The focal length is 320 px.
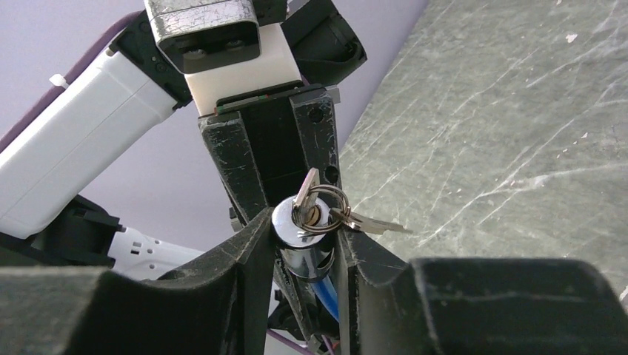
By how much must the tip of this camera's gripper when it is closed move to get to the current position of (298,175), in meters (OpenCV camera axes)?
(-0.006, -0.019, 0.028)

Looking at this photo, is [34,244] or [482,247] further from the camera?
[482,247]

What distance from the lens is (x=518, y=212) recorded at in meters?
0.354

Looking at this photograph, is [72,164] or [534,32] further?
[534,32]

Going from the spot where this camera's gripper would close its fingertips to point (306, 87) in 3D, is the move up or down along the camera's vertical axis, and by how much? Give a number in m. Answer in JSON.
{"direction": "up", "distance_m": 0.066}

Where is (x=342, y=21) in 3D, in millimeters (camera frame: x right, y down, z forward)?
(16, -110, 229)

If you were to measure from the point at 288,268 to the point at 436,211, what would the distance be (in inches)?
13.32

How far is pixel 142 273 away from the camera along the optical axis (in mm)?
327

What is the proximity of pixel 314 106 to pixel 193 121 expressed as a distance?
0.487m

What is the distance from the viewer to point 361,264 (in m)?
0.082

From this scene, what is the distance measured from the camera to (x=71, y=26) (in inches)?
18.87

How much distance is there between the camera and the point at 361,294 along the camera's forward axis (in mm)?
77

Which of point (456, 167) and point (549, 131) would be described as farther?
point (456, 167)

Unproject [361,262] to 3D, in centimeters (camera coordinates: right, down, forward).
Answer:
(1.1, 2.3, 8.4)

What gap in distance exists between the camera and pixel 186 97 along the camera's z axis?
0.739ft

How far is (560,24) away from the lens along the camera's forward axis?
39.8cm

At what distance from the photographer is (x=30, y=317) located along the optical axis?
3.1 centimetres

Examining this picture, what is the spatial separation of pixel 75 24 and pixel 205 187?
0.332 meters

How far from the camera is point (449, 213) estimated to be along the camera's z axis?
1.386ft

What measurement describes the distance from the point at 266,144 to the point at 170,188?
1.720 ft

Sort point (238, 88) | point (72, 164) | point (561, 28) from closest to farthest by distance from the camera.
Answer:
point (238, 88) < point (72, 164) < point (561, 28)

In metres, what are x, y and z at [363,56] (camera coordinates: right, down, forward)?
(0.034, -0.091, 0.243)

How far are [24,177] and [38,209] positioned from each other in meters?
0.030

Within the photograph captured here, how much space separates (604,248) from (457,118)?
0.811ft

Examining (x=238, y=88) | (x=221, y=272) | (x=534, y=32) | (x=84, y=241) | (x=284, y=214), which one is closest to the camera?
(x=221, y=272)

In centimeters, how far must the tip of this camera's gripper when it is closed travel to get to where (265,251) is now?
3.0

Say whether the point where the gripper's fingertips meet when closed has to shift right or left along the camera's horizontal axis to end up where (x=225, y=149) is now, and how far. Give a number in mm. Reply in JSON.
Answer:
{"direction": "left", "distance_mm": 41}
